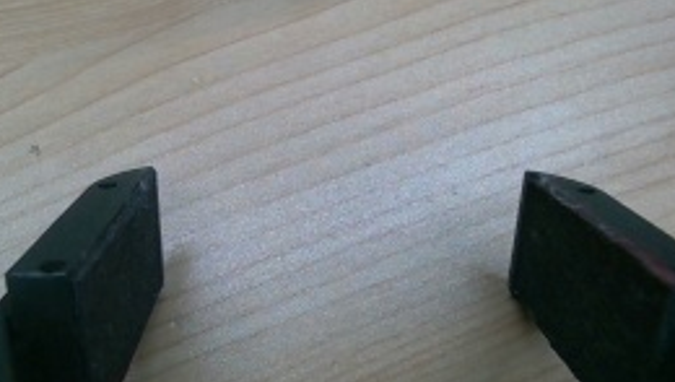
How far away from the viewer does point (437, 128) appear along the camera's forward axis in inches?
4.92

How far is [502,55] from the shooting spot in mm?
136

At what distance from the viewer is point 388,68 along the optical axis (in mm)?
132

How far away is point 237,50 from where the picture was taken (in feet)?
0.43

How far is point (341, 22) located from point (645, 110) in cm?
7.2

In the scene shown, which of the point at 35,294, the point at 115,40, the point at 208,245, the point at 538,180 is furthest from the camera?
the point at 115,40

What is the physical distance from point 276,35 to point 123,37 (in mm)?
37

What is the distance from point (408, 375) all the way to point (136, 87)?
84mm

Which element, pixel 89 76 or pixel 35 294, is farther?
pixel 89 76

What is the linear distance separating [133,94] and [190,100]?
13mm

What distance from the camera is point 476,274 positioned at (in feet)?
0.36

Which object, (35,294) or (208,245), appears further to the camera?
(208,245)

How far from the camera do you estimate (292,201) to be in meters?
0.11

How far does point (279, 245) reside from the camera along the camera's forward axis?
0.11 metres

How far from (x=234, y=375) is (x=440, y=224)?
0.05 meters

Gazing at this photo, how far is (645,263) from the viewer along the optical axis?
66 millimetres

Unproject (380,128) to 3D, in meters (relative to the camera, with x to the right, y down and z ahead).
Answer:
(0.009, -0.014, 0.124)

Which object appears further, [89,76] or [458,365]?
[89,76]

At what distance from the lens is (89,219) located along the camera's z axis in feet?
0.23

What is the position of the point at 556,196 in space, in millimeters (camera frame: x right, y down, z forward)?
(31, 1, 82)

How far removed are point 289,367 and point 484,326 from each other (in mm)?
36

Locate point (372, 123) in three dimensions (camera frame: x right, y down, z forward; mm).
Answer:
(7, -15, 124)

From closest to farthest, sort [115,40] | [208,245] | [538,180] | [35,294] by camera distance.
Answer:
1. [35,294]
2. [538,180]
3. [208,245]
4. [115,40]
